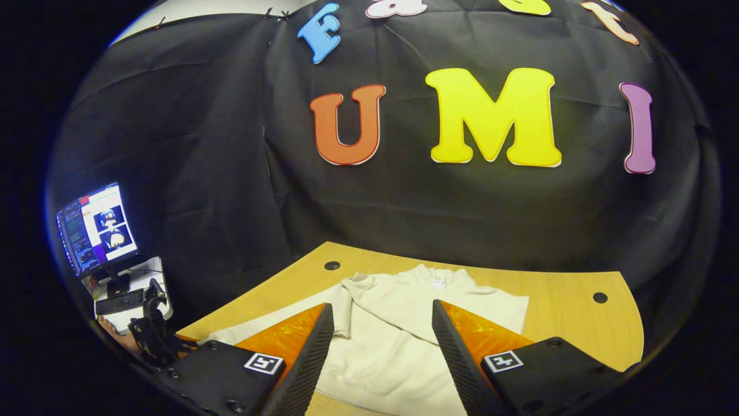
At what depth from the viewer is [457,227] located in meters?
0.637

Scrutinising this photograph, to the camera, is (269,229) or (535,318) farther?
(269,229)

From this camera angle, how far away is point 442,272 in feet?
2.017

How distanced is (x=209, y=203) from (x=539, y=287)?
50.41 inches

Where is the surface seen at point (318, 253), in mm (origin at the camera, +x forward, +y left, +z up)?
(829, 195, -197)

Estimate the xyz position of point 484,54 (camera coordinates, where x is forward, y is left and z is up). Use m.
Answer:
(0.427, -0.309, 0.486)

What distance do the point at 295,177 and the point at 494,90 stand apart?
818mm

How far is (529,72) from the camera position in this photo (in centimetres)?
37.8

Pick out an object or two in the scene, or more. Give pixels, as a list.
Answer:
- monitor [97,227]

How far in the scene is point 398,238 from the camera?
2.490ft

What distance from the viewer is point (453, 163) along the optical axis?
58.4cm

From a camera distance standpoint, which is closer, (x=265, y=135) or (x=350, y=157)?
(x=350, y=157)

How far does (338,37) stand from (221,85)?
0.541 m

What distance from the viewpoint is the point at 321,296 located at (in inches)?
22.41

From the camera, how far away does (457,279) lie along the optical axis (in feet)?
1.861

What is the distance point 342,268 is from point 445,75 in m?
0.741

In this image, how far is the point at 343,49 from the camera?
62.7cm

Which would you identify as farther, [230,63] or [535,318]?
[230,63]
